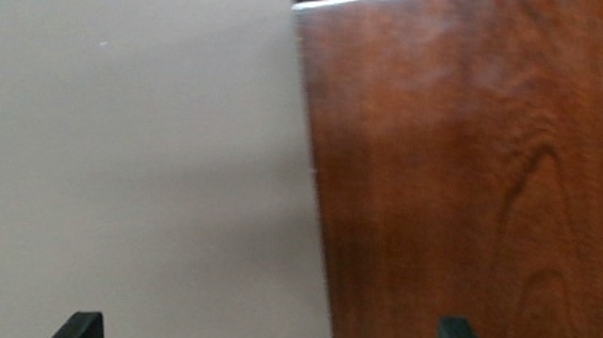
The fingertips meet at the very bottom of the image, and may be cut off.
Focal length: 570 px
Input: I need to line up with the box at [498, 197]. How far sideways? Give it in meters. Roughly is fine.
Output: right by 0.14 m
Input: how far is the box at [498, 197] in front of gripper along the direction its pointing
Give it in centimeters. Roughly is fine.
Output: approximately 22 cm
